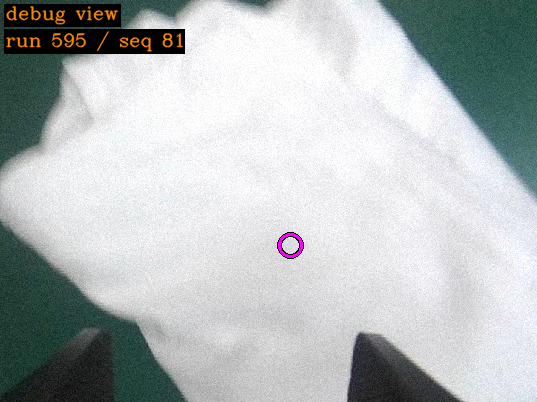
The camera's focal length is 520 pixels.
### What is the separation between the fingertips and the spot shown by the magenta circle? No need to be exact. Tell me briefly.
Close to 14 cm.

